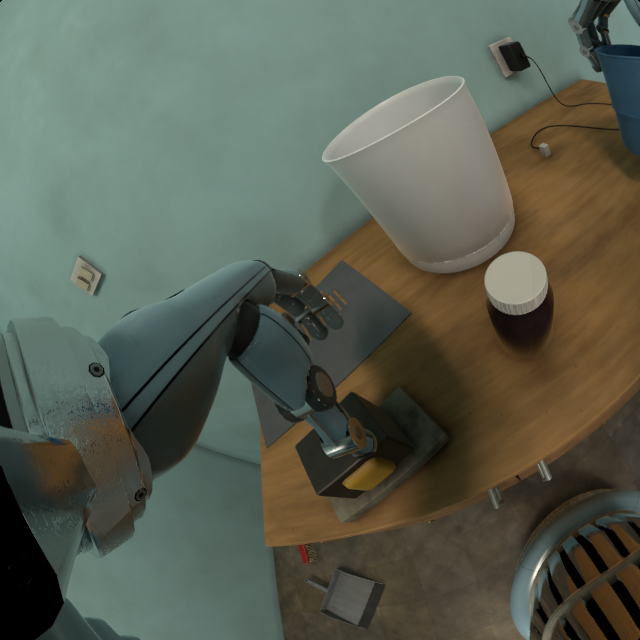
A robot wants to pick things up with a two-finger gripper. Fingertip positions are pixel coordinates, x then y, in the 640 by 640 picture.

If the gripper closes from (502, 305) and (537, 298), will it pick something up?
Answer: No

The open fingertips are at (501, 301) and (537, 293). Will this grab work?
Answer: No

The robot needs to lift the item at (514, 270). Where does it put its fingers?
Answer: [[475, 310], [564, 293]]

